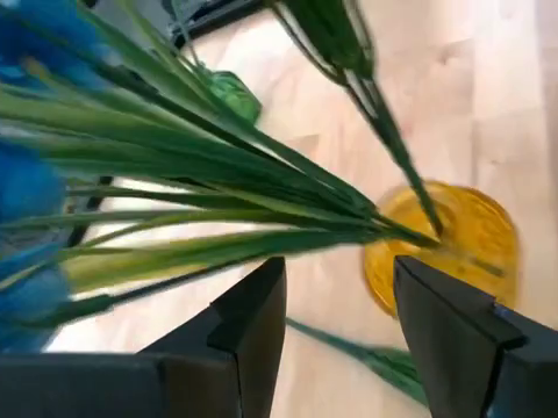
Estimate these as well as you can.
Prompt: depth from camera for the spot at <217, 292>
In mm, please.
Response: roughly 343 mm

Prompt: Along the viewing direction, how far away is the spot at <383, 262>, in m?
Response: roughly 0.179 m

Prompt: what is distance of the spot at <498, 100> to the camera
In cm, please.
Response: roughly 28.2 cm

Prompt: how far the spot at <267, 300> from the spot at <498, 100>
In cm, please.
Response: roughly 28.5 cm

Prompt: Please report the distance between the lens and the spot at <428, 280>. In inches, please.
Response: roughly 3.3 in

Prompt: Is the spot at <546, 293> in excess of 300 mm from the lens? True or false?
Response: false

